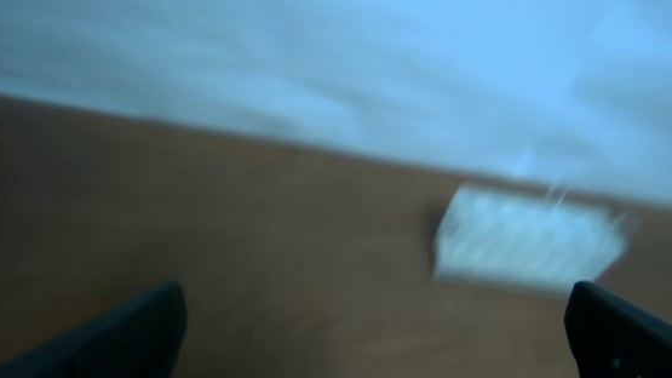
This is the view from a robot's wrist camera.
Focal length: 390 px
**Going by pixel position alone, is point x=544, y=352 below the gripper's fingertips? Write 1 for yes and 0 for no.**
1.

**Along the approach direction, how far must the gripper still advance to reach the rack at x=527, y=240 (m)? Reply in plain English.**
The approach depth from the fingertips to the rack at x=527, y=240 is about 0.264 metres.

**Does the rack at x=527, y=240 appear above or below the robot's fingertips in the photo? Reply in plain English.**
The rack at x=527, y=240 appears above the robot's fingertips in the photo.

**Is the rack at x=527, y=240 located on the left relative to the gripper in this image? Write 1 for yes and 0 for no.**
0

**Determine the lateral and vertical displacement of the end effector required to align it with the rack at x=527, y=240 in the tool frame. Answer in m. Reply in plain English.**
To center the rack at x=527, y=240 on the tool axis, the gripper moves 0.153 metres right and 0.182 metres down.

